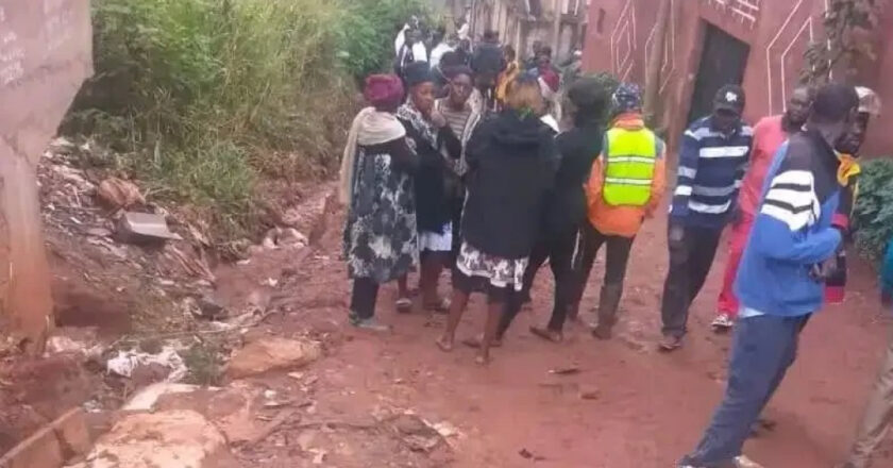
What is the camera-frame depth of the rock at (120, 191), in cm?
690.2
